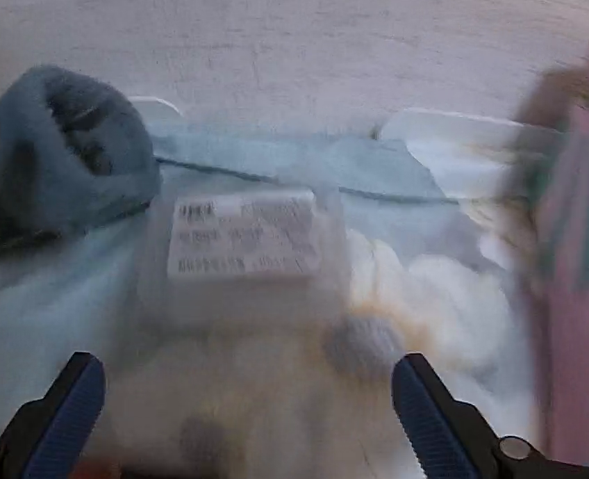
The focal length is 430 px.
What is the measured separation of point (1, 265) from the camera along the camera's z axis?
17.8 centimetres

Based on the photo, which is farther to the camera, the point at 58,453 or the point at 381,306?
the point at 381,306

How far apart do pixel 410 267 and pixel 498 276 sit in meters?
0.041

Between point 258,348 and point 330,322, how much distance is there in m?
0.029

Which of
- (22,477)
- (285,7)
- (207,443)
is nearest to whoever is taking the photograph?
(22,477)

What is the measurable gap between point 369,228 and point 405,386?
0.090 m

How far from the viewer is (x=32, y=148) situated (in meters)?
0.157

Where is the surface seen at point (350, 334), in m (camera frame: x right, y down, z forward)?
(0.022, 0.036, 0.159)

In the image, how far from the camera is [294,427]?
5.40 inches

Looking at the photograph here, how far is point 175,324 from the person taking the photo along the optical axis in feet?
0.532

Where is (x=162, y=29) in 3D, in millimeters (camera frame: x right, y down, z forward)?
(-65, -109, 194)

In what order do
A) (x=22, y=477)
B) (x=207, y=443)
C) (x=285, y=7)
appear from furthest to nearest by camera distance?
1. (x=285, y=7)
2. (x=207, y=443)
3. (x=22, y=477)

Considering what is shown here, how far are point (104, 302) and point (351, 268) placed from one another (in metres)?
0.105

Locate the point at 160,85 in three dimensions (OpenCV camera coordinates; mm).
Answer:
(-73, -86, 219)

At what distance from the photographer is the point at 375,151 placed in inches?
7.95

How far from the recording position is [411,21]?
18.4cm

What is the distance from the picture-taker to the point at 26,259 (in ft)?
0.594

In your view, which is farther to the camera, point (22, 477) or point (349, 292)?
point (349, 292)

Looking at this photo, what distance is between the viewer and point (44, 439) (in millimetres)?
68

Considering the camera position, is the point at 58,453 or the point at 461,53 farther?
the point at 461,53

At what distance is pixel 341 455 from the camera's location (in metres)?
0.130

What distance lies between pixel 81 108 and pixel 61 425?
15.6 centimetres
